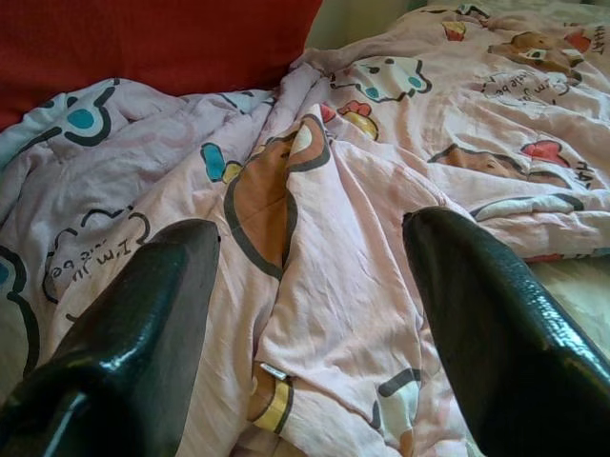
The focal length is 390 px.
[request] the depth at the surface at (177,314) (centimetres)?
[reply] 6.7
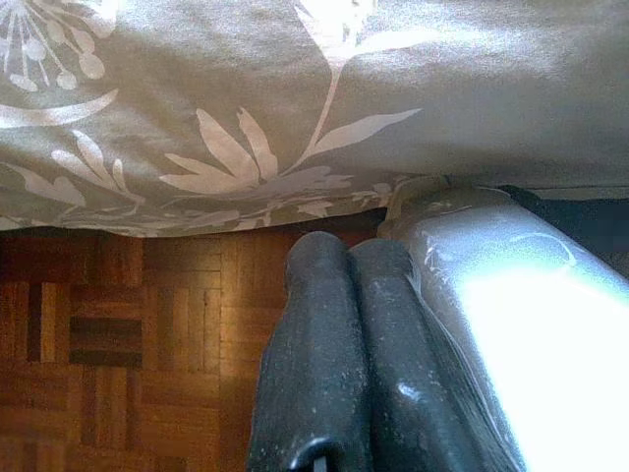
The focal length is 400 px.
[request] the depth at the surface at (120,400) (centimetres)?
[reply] 63.5
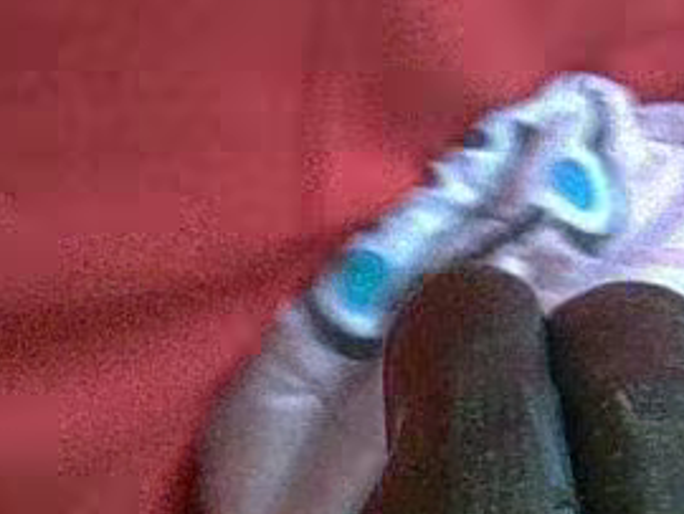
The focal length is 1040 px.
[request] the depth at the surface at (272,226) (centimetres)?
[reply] 30.1
